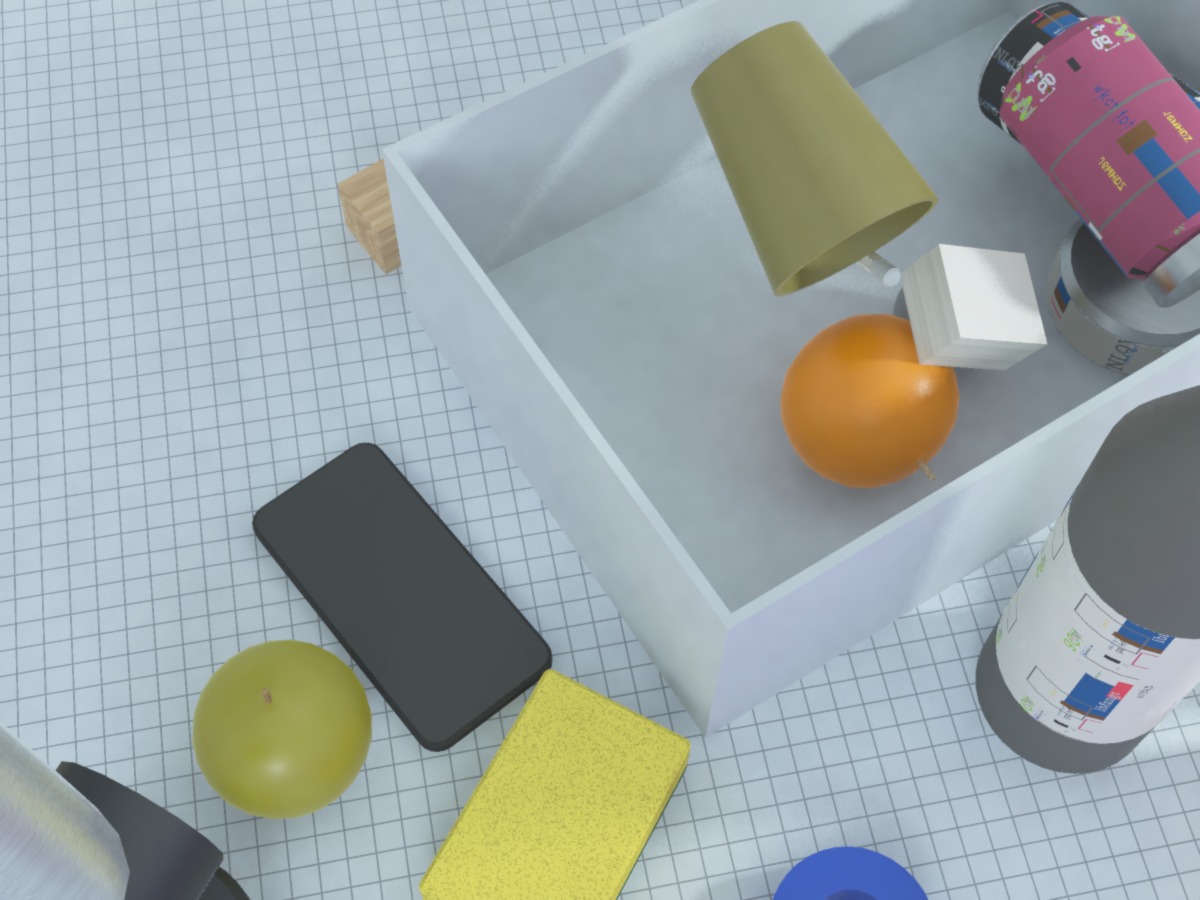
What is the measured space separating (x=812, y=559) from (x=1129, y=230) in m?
0.195

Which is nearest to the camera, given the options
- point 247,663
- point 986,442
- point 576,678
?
point 247,663

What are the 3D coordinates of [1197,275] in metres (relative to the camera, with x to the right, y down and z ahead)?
(0.243, -0.071, 0.645)

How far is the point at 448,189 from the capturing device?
0.717m

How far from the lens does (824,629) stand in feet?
2.124

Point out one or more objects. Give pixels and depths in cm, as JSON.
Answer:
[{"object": "phone", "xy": [402, 596], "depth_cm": 69.8}, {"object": "block", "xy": [972, 308], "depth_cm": 66.2}]

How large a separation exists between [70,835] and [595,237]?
431 mm

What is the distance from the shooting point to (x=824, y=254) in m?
0.698

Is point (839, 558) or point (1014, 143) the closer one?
point (839, 558)

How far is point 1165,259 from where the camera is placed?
0.651 metres

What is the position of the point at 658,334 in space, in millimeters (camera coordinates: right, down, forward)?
(28, -56, 772)

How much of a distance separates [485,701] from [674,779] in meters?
0.090

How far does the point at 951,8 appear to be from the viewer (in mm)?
841

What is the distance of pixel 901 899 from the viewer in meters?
0.626

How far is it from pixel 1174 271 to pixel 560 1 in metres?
0.388

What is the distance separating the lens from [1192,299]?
743mm

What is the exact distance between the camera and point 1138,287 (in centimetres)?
74.6

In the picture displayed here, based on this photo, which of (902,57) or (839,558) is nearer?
(839,558)
